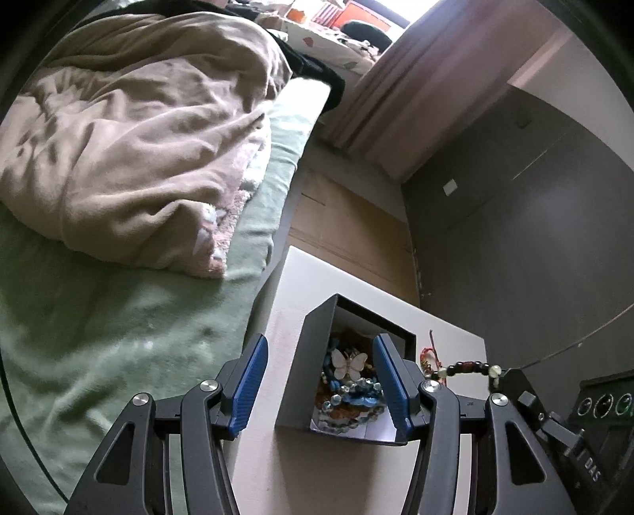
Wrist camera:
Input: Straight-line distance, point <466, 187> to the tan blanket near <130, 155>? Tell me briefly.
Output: Somewhere around 52.1 inches.
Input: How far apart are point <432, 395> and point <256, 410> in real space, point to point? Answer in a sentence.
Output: It comes to 6.2 inches.
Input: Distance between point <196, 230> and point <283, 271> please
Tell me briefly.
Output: Approximately 4.1 inches.
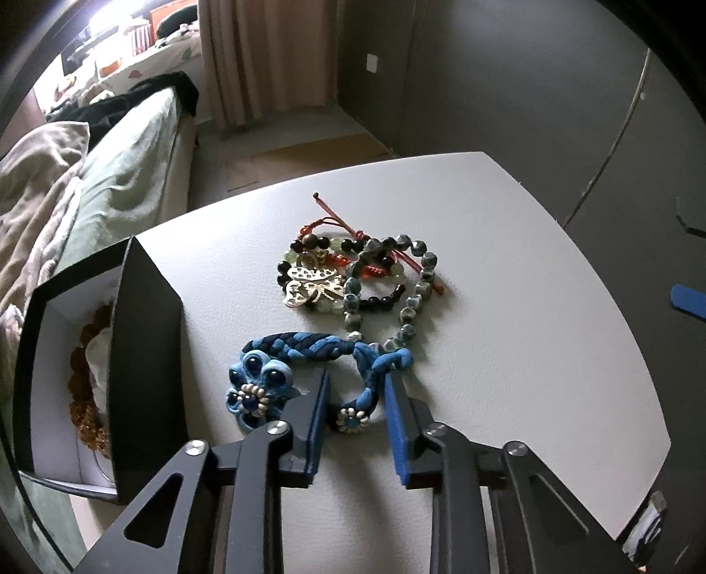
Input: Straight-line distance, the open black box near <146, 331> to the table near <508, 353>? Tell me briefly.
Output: Somewhere around 7.2 inches.
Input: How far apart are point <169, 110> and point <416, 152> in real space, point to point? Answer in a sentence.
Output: It comes to 34.2 inches.
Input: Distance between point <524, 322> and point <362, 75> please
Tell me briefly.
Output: Approximately 51.5 inches.
